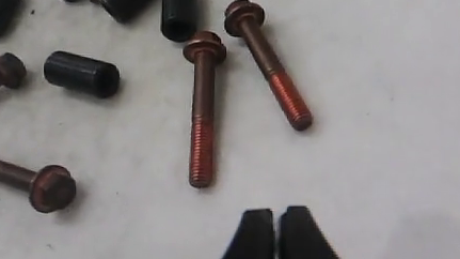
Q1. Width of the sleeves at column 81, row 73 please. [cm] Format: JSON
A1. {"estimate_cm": 1.7}

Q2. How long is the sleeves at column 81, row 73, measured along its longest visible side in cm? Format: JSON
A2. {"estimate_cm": 3.8}

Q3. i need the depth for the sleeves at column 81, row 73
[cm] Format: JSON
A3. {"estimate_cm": 25.1}

